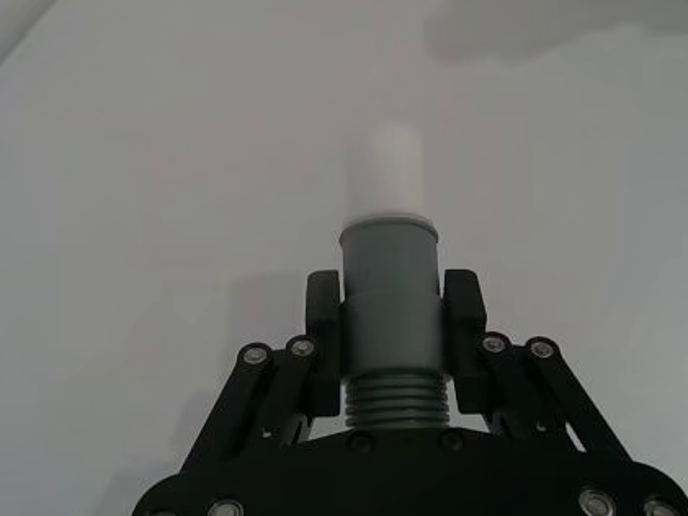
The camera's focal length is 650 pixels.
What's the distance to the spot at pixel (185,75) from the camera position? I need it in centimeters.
27.8
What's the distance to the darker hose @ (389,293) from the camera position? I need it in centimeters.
15.0
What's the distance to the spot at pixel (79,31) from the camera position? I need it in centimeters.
28.3
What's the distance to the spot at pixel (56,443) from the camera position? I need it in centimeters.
19.7
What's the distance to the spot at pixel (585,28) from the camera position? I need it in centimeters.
30.6
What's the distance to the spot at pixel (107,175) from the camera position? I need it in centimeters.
25.1
